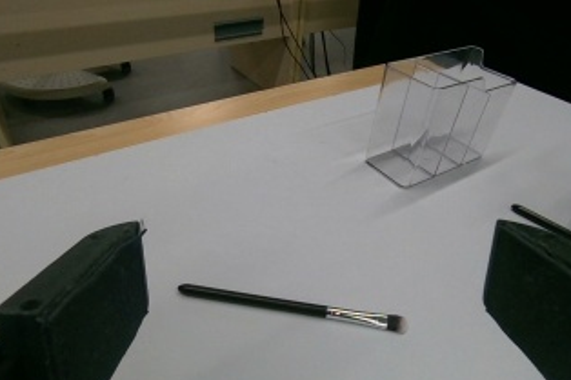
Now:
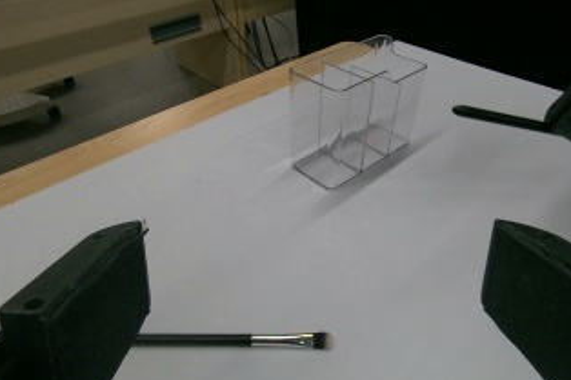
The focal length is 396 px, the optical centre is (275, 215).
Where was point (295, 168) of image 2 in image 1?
[369, 163]
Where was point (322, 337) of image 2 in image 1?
[396, 320]
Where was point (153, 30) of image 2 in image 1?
[217, 28]
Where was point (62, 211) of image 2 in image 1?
[143, 169]
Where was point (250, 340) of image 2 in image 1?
[324, 312]
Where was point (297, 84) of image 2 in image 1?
[390, 79]
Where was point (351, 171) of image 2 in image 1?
[425, 174]
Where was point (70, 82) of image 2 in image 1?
[126, 68]
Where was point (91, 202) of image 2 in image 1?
[170, 165]
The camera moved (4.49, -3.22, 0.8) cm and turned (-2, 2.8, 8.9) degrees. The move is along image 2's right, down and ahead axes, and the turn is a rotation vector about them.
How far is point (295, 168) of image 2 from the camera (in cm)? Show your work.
Match in image 1: (369, 163)
Lens distortion: small
Without the rotation = (369, 163) rotated by (2, -2.8, -8.9) degrees = (339, 137)
Shift in x = 339 - 295 = 44 px
Pixels from centre = 339 - 275 = 64 px
Depth = (focal length * move right - pixels from centre * move ahead) / shift = (396 * 4.49 - 64 * 0.8) / 44 = (1778.04 - 51.2) / 44 = 1726.84 / 44 = 39.2 cm
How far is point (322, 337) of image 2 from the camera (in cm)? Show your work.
Match in image 1: (396, 320)
Lens distortion: small
Without the rotation = (396, 320) rotated by (2, -2.8, -8.9) degrees = (388, 286)
Shift in x = 388 - 322 = 66 px
Pixels from centre = 388 - 275 = 113 px
Depth = (focal length * move right - pixels from centre * move ahead) / shift = (396 * 4.49 - 113 * 0.8) / 66 = (1778.04 - 90.4) / 66 = 1687.64 / 66 = 25.6 cm
